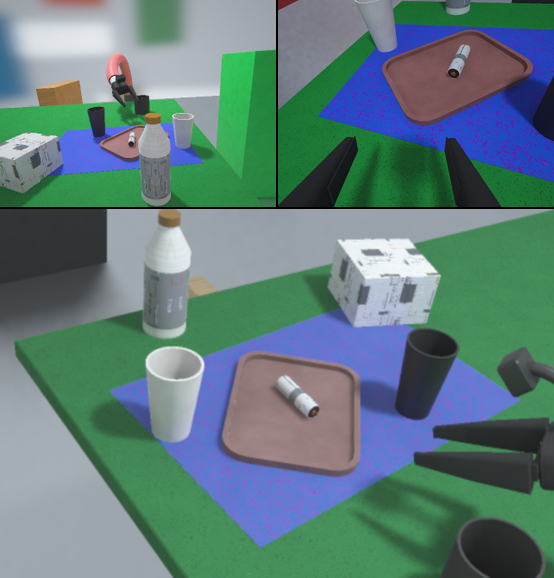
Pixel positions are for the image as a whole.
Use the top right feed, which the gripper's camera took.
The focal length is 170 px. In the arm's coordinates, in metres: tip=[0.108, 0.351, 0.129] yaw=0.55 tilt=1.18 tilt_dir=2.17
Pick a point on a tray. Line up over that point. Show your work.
Tray: at (446, 92)
Going straight down, the gripper lands at: (417, 180)
Error right in the picture ~ 0.046 m
Error up in the picture ~ 0.125 m
Picture right, in the arm's axes = (cos(yaw), sin(yaw)) = (cos(0.55), sin(0.55)) = (0.853, 0.523)
Picture up, in the arm's axes = (-sin(yaw), cos(yaw)) = (-0.523, 0.853)
Move = error right * picture right + error up * picture up = 0.046 * (0.853, 0.523) + 0.125 * (-0.523, 0.853) = (-0.026, 0.131) m
Target = tip + move = (0.108, 0.351) + (-0.026, 0.131) = (0.082, 0.482) m
Length of the move = sqrt((-0.026)**2 + 0.131**2) = 0.134 m
Already lined up (within 0.02 m)? 0.134 >= 0.02, so no
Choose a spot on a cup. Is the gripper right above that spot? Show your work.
Cup: at (379, 23)
Going straight down, the gripper lands at: (417, 180)
Error right in the picture ~ -0.060 m
Error up in the picture ~ 0.257 m
Picture right, in the arm's axes = (cos(yaw), sin(yaw)) = (cos(0.55), sin(0.55)) = (0.853, 0.523)
Picture up, in the arm's axes = (-sin(yaw), cos(yaw)) = (-0.523, 0.853)
Move = error right * picture right + error up * picture up = -0.060 * (0.853, 0.523) + 0.257 * (-0.523, 0.853) = (-0.186, 0.188) m
Target = tip + move = (0.108, 0.351) + (-0.186, 0.188) = (-0.078, 0.539) m
Length of the move = sqrt((-0.186)**2 + 0.188**2) = 0.264 m
Lined up (within 0.02 m)? 0.264 >= 0.02, so no
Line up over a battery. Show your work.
Battery: at (458, 61)
Going straight down, the gripper lands at: (417, 180)
Error right in the picture ~ 0.071 m
Error up in the picture ~ 0.172 m
Picture right, in the arm's axes = (cos(yaw), sin(yaw)) = (cos(0.55), sin(0.55)) = (0.853, 0.523)
Picture up, in the arm's axes = (-sin(yaw), cos(yaw)) = (-0.523, 0.853)
Move = error right * picture right + error up * picture up = 0.071 * (0.853, 0.523) + 0.172 * (-0.523, 0.853) = (-0.029, 0.184) m
Target = tip + move = (0.108, 0.351) + (-0.029, 0.184) = (0.079, 0.535) m
Length of the move = sqrt((-0.029)**2 + 0.184**2) = 0.186 m
Already lined up (within 0.02 m)? 0.186 >= 0.02, so no
